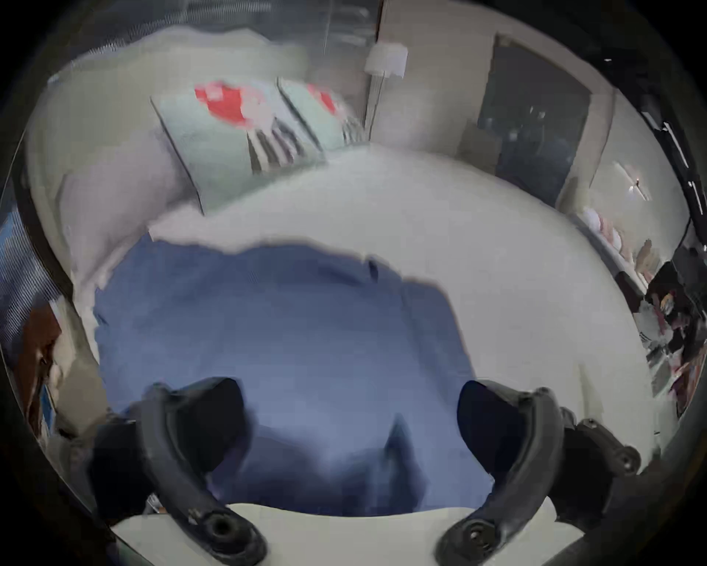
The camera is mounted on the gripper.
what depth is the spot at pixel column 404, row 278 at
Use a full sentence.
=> The spot at pixel column 404, row 278 is at a depth of 26.4 cm.
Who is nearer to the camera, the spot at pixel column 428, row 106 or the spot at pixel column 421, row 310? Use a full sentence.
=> Of the spot at pixel column 428, row 106 and the spot at pixel column 421, row 310, the one in front from the camera's view is the spot at pixel column 421, row 310.
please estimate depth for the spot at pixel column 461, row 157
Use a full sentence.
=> The spot at pixel column 461, row 157 appears at a camera distance of 146.8 cm.
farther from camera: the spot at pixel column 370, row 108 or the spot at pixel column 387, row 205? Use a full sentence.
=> Of the spot at pixel column 370, row 108 and the spot at pixel column 387, row 205, the one sitting further away is the spot at pixel column 370, row 108.
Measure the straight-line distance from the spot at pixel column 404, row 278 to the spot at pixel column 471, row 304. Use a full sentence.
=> The spot at pixel column 404, row 278 and the spot at pixel column 471, row 304 are 9.6 cm apart.
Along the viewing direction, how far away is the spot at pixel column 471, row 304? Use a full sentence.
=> From the lens, the spot at pixel column 471, row 304 is about 24.4 cm away.
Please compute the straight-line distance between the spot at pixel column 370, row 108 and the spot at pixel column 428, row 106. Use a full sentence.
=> The Euclidean distance from the spot at pixel column 370, row 108 to the spot at pixel column 428, row 106 measures 70.3 cm.
